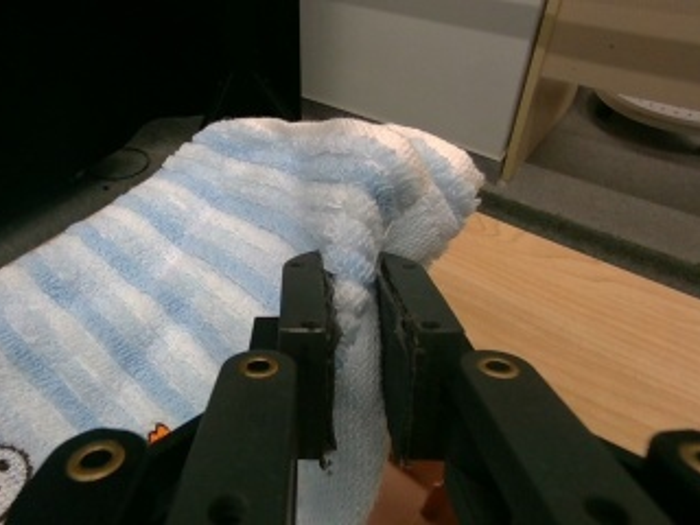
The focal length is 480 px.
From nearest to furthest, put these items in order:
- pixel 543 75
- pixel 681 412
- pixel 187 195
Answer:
pixel 187 195 → pixel 681 412 → pixel 543 75

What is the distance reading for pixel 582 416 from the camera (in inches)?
11.05

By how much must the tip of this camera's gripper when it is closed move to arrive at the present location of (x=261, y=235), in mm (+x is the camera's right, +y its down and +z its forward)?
(-22, -14, 10)

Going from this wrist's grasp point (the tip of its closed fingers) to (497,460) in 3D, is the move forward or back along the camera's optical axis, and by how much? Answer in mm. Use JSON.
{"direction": "back", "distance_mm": 55}

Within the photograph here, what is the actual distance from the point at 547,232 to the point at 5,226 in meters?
1.45

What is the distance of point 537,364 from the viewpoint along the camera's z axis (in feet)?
1.00

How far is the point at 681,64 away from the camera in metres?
1.06

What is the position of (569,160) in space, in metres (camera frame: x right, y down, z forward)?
(0.661, -0.309, 1.498)

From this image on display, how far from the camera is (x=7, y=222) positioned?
3.869 ft

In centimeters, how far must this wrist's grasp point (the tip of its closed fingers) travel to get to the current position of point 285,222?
2.3

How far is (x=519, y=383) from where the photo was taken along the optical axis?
0.07 metres

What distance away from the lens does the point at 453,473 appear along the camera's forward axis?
0.07 meters

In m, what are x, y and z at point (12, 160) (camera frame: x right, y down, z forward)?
(-0.847, -0.256, 1.114)

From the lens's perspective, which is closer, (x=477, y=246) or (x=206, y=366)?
(x=206, y=366)

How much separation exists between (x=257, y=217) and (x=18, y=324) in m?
0.06

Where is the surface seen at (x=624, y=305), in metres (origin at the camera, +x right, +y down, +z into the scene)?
(0.186, 0.029, 0.340)

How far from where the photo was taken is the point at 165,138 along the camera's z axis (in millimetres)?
1479

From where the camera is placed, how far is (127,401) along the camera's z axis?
95 millimetres

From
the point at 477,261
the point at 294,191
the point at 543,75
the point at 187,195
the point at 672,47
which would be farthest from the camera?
the point at 543,75

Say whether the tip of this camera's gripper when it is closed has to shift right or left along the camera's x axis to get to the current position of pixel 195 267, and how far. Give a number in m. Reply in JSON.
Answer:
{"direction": "left", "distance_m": 0.040}

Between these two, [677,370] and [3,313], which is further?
[677,370]

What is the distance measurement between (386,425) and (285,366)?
32mm

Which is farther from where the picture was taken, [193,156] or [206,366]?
[193,156]

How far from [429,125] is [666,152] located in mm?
735

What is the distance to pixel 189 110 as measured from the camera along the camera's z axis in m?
1.49

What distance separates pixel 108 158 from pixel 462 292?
1389 mm

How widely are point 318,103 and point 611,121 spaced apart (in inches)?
38.74
